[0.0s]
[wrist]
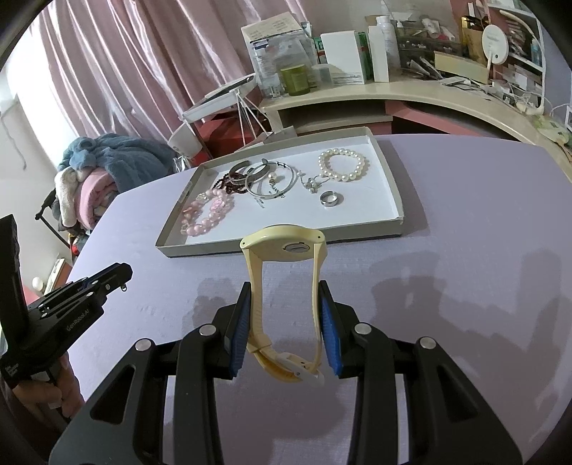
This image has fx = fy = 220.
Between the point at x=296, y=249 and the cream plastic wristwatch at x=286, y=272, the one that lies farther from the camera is the cream plastic wristwatch at x=286, y=272.
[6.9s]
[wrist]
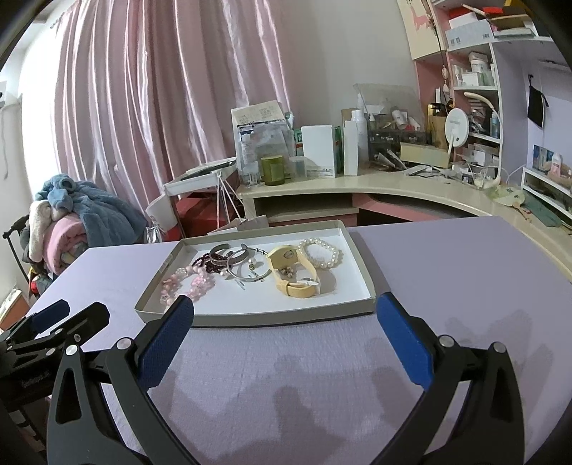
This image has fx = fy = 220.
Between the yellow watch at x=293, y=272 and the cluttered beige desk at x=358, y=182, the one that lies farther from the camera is the cluttered beige desk.
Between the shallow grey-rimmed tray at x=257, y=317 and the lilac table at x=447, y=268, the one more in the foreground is the shallow grey-rimmed tray.
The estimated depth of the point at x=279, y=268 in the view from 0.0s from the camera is 215 mm.
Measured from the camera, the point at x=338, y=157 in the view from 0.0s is 300 mm away.
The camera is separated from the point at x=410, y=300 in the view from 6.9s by 225 mm.
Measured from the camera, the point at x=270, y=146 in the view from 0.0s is 338 mm away.
